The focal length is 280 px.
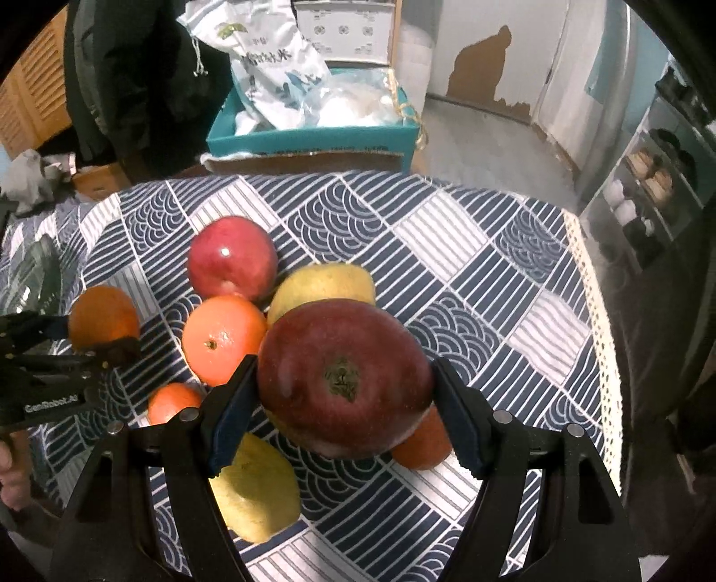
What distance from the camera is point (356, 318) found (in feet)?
0.306

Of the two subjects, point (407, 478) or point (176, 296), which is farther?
point (176, 296)

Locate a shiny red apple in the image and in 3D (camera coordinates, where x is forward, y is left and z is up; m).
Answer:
(231,258), at (0.176, 0.078, 0.021)

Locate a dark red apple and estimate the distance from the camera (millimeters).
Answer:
[345,378], 82 millimeters

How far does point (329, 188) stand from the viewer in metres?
0.256

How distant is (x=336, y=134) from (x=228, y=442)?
41.8 centimetres

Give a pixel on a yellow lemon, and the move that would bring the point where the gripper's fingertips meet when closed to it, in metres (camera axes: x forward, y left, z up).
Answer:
(255, 493), offset (-0.019, 0.048, -0.070)

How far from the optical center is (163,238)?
246 mm

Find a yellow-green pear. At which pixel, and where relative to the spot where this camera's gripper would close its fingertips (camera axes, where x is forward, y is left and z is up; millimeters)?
(331, 282), offset (42, 10, 41)

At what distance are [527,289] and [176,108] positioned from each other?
0.725 m

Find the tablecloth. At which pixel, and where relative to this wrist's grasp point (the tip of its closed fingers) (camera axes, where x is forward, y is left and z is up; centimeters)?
[470,269], offset (11.2, -11.6, 5.6)

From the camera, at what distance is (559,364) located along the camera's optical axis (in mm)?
186

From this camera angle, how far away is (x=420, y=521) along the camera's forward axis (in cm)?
14.1

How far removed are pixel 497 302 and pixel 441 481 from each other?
0.528ft

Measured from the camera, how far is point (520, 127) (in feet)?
3.790

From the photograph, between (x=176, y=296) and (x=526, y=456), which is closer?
(x=526, y=456)

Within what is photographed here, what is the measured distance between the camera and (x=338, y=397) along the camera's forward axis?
81 millimetres

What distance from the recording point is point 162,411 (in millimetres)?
142

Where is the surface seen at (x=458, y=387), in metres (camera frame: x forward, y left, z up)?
(0.085, -0.038, -0.033)

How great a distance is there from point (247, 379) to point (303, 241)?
0.176m

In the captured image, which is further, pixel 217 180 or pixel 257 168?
pixel 257 168

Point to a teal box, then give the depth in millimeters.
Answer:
[313,139], 379 millimeters

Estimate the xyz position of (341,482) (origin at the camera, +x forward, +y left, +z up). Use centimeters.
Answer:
(16.0, 0.4, -13.5)
